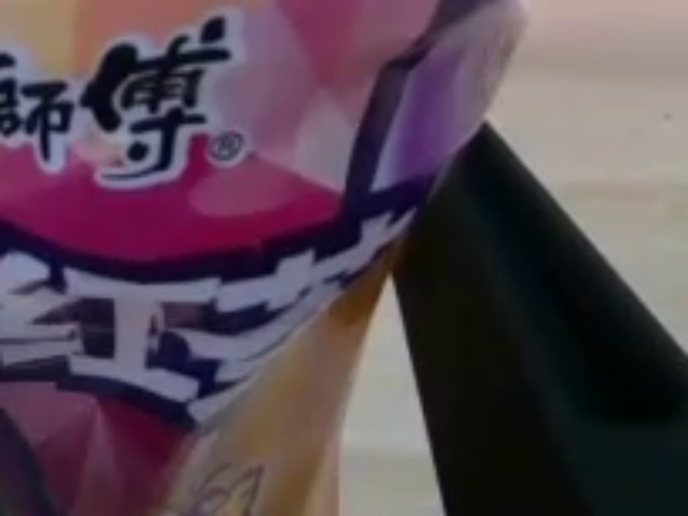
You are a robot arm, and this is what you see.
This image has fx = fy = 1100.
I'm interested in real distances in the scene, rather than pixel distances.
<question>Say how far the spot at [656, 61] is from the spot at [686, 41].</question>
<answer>22 millimetres</answer>
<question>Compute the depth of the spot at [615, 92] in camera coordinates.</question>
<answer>509 millimetres</answer>
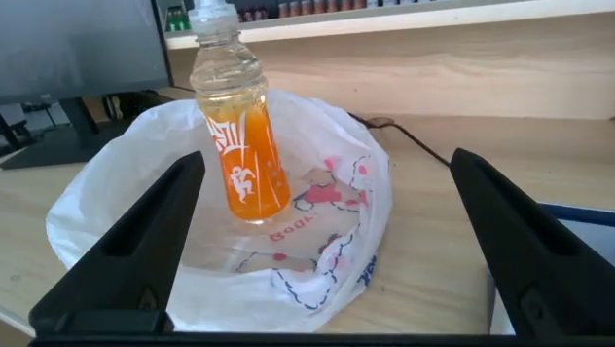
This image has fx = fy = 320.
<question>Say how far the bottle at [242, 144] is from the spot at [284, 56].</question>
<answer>368 millimetres</answer>
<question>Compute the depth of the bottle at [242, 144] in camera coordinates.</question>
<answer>314 millimetres</answer>
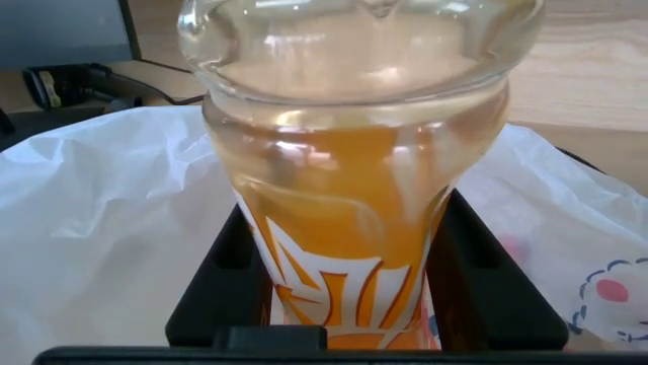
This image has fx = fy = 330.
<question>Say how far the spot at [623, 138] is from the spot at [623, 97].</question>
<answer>41 millimetres</answer>
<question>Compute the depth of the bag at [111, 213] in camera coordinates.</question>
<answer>116 millimetres</answer>
